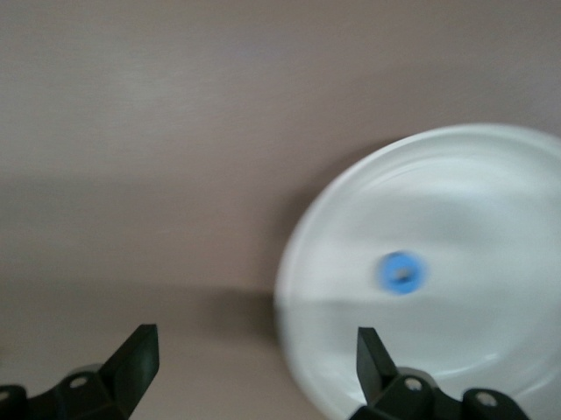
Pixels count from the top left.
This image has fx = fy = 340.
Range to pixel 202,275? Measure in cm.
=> 22.4 cm
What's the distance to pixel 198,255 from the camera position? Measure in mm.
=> 222 mm
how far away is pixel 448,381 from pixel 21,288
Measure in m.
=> 0.296 m
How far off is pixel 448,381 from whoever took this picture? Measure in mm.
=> 217 mm
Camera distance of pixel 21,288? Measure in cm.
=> 23.5 cm
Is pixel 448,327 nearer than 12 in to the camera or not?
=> yes
